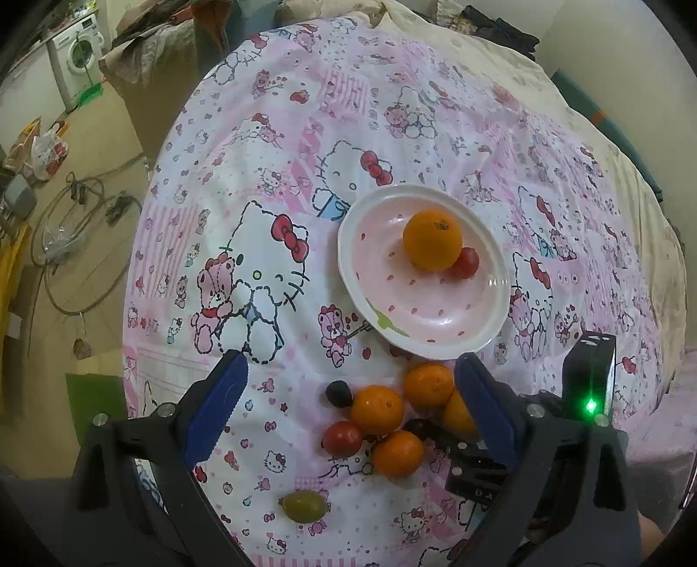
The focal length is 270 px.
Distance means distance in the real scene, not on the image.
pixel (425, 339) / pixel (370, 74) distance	47.4 cm
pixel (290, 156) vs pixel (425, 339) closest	Pixel (425, 339)
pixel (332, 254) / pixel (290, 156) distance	13.0 cm
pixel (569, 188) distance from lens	40.6 cm
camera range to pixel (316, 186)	27.4 cm
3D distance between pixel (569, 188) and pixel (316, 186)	53.0 cm
